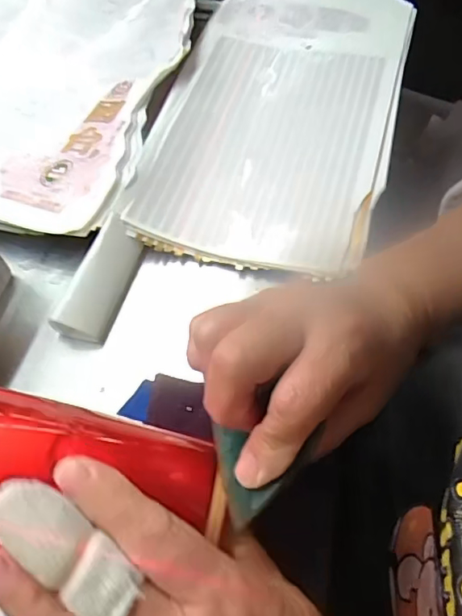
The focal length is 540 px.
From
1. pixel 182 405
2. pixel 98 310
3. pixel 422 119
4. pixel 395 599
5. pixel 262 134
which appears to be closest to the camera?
pixel 182 405

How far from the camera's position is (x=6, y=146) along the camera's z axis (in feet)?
1.58

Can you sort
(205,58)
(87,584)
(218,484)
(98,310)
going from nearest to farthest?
(87,584), (218,484), (98,310), (205,58)

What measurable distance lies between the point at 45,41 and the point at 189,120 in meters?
0.21

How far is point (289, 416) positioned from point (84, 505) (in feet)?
0.27

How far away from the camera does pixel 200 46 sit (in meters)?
0.51

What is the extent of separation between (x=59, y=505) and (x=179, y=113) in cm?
34.9

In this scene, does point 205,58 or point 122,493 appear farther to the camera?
point 205,58

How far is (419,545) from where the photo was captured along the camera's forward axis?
1.042ft

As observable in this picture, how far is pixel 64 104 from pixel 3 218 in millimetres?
142

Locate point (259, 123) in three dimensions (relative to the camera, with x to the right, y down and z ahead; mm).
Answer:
(24, -159, 457)

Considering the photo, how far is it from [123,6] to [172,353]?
1.252 feet

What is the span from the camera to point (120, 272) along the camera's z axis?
15.88 inches

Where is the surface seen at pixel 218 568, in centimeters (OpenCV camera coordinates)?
(-0.4, 9.4, 20.3)

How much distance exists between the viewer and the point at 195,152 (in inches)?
17.50

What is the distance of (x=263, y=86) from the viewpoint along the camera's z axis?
1.581ft

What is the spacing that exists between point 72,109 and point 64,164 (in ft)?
0.28

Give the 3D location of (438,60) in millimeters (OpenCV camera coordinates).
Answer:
(465, -558, 1152)

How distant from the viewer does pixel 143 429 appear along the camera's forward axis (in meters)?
0.26

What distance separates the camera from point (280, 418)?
0.676 ft

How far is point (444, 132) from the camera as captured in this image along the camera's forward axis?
1.02 metres

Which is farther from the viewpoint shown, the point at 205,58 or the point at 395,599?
the point at 205,58

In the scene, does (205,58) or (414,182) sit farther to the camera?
(414,182)
